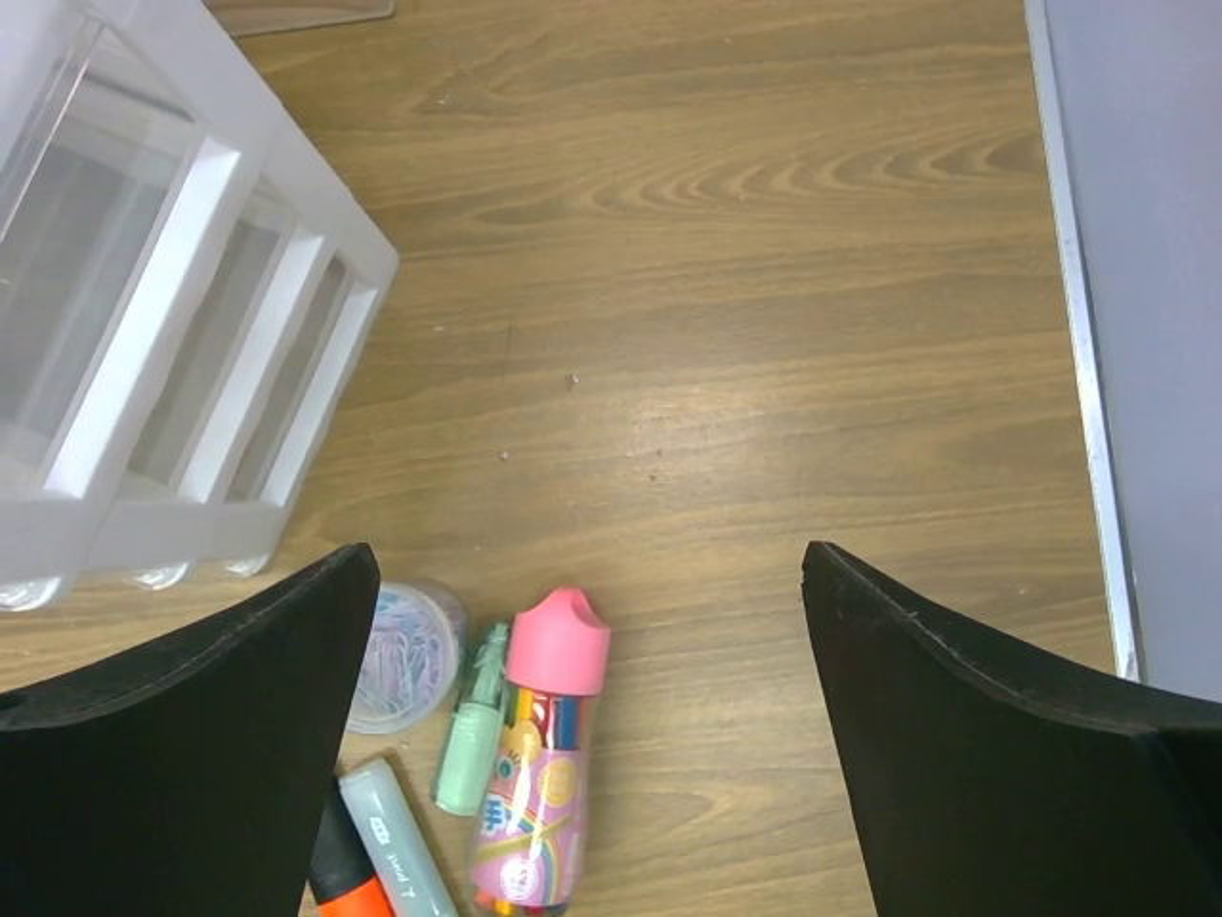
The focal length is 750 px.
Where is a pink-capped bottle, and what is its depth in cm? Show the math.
Location: (527, 851)
Edges: (501, 747), (586, 759)
Span in the image = √((586 − 501)² + (759 − 747)²) = 86 px
True span ≈ 3.6 cm
Distance from the camera = focal length × true span / span in the image = 750 × 3.6 / 86 = 31.4 cm
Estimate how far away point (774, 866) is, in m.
0.341
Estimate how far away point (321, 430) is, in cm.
34.8
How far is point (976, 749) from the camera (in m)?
0.078
